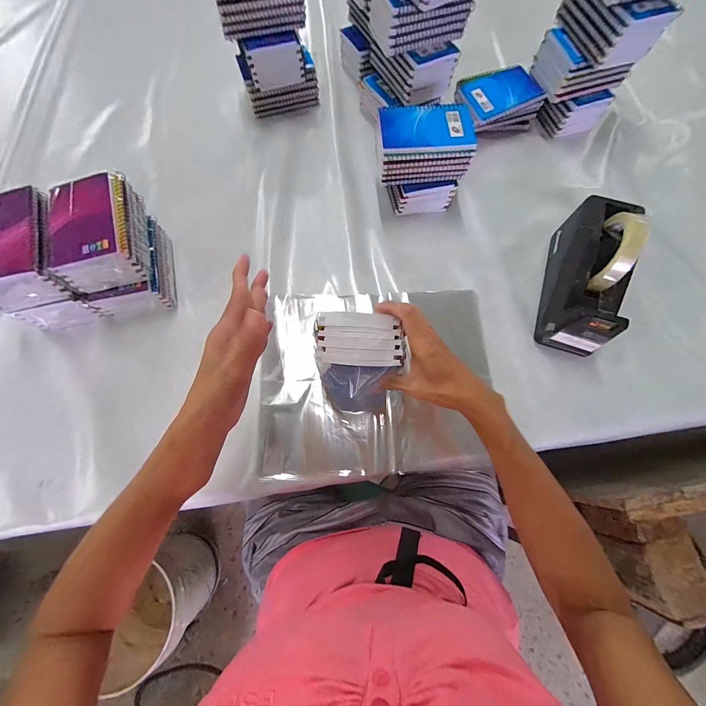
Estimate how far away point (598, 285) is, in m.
0.386
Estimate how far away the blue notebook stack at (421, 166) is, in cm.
48.3
